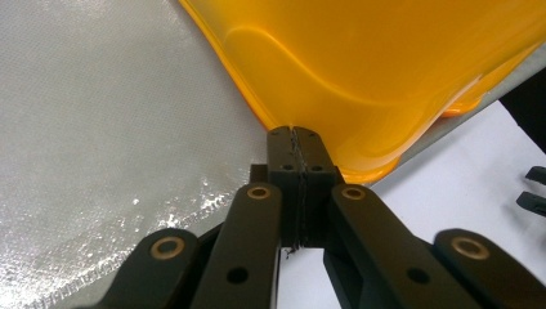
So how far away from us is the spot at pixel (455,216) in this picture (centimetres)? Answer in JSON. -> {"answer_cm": 36.3}
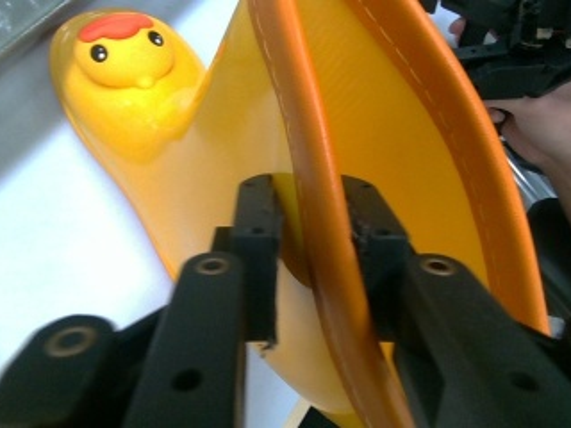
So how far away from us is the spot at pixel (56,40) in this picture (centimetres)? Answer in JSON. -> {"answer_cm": 20.8}
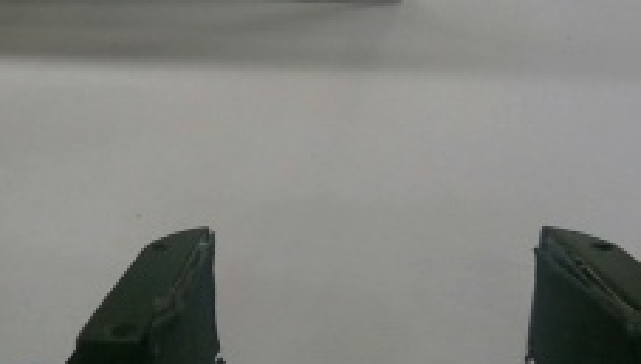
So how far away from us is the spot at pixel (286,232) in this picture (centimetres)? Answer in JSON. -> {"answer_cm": 15.6}
